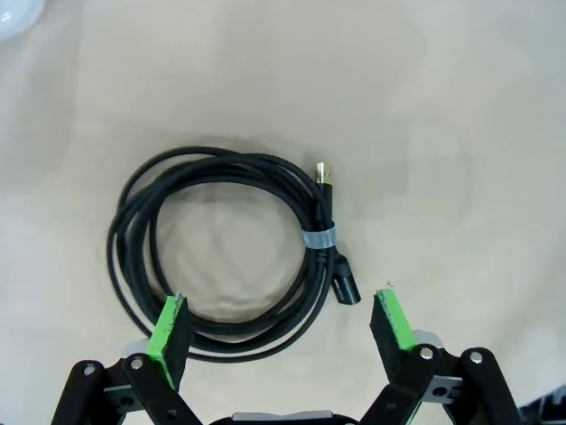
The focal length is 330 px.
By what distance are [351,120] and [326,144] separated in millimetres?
22

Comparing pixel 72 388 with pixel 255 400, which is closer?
pixel 72 388

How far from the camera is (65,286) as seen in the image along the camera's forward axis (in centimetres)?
19.4

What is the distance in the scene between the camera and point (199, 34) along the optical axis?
0.168 meters

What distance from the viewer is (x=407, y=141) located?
0.199 meters

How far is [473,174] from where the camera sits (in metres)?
0.211

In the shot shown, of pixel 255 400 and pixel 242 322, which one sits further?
pixel 255 400

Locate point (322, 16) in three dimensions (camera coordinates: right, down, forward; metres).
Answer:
(0.024, -0.119, 0.174)

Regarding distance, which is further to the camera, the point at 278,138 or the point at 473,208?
the point at 473,208

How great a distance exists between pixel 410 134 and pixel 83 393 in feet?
0.706

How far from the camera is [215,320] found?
213mm

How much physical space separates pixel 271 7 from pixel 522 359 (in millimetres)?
424

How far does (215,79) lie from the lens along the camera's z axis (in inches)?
6.93

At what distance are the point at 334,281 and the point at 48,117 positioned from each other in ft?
0.707

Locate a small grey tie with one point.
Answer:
(320,238)

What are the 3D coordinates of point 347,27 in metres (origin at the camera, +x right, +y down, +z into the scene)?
(0.040, -0.114, 0.177)

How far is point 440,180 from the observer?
0.208 meters

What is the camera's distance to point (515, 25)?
18.6 cm
